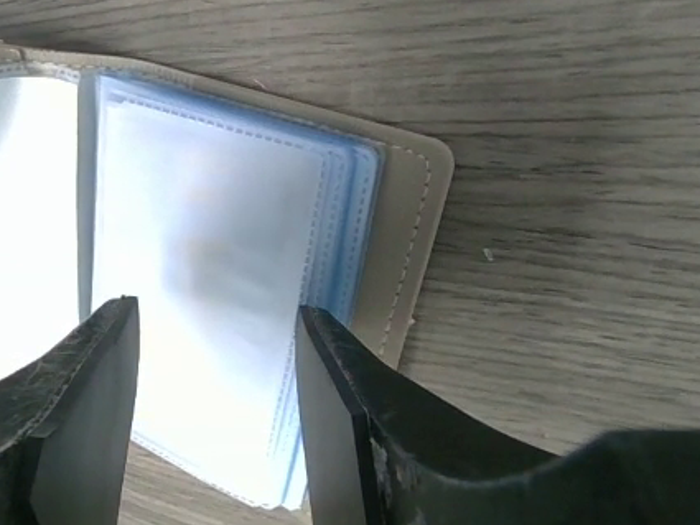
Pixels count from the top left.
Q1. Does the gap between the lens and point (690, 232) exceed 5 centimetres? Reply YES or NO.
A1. YES

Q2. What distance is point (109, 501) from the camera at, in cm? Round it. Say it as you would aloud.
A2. eleven centimetres

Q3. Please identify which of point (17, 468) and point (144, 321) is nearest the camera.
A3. point (17, 468)

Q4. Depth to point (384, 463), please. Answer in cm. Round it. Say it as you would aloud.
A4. seven centimetres

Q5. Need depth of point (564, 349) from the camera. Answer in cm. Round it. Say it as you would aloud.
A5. fourteen centimetres

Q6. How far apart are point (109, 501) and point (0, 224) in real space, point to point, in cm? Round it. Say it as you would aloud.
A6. eight centimetres

